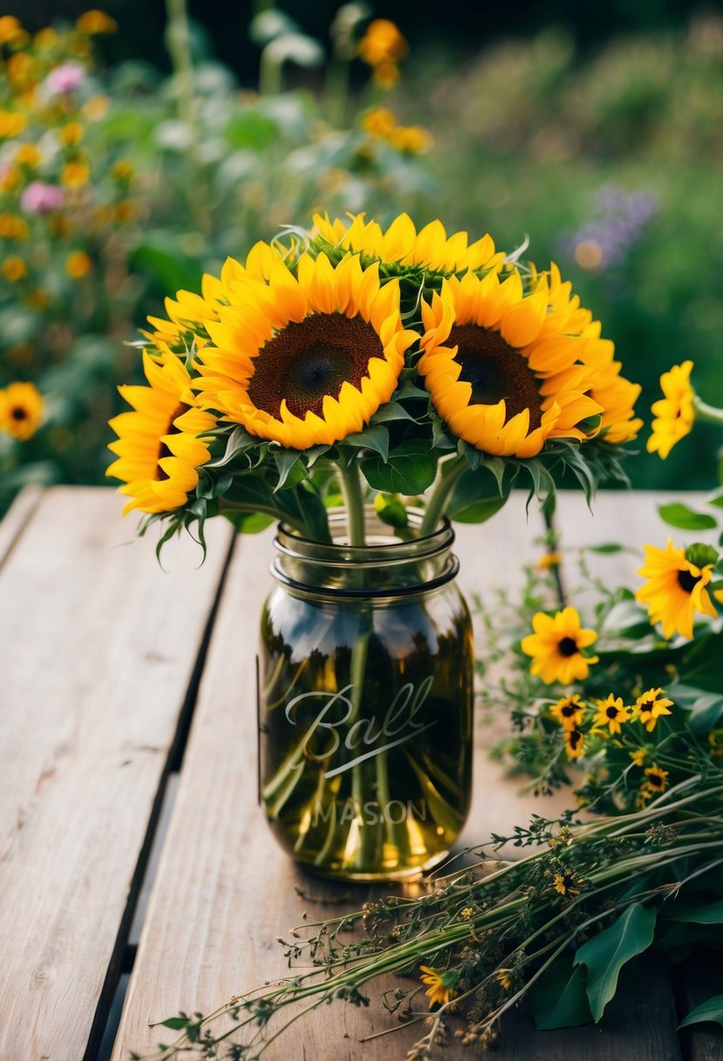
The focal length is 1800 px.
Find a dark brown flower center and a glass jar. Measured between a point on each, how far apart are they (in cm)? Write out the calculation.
Dark brown flower center: at (311, 363), depth ≈ 78.1 cm
Glass jar: at (367, 701), depth ≈ 82.6 cm
Gap in the image plane ≈ 15.3 cm
Depth gap = 82.6 - 78.1 = 4.5 cm
Straight-line distance = √(gap in the image plane² + depth gap²) = √(15.3² + 4.5²) = 15.9 cm
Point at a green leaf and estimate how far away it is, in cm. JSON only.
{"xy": [614, 953], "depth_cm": 77.8}
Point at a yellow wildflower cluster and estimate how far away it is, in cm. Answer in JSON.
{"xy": [614, 726], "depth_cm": 82.8}
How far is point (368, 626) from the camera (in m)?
0.828
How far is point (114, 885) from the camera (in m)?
0.873
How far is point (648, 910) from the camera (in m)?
0.796
